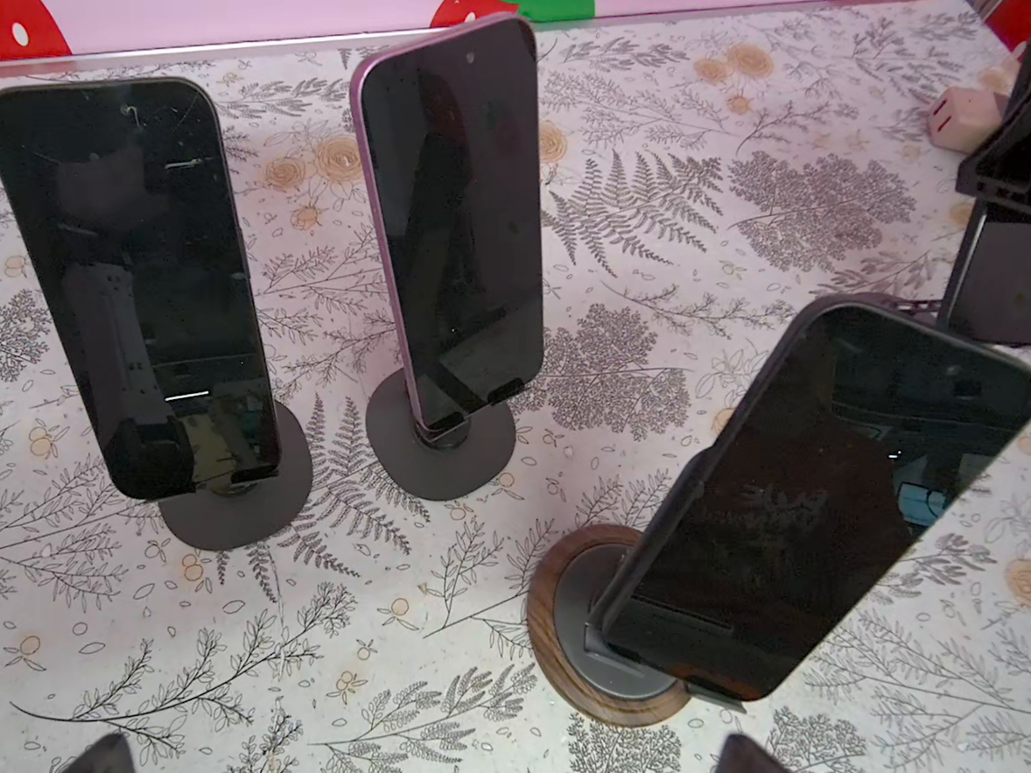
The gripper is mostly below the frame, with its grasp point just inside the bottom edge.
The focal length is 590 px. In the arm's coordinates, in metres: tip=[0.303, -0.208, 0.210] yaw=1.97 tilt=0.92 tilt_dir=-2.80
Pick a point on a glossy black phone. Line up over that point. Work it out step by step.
Glossy black phone: pixel (1018, 289)
Where the gripper would land: (389, 749)
Error right in the image ≈ 0.333 m
Error up in the image ≈ 0.208 m
Image right, in the arm's axes = (cos(yaw), sin(yaw)) = (cos(1.97), sin(1.97)) = (-0.389, 0.921)
Image up, in the arm's axes = (-sin(yaw), cos(yaw)) = (-0.921, -0.389)
Move = error right · image right + error up · image up = 0.333 · (-0.389, 0.921) + 0.208 · (-0.921, -0.389) = (-0.321, 0.226) m
Target = tip + move = (0.303, -0.208) + (-0.321, 0.226) = (-0.018, 0.018) m
Distance to move = √((-0.321)² + 0.226²) = 0.393 m
Lined up already (within 0.02 m)? 0.393 ≥ 0.02, so no
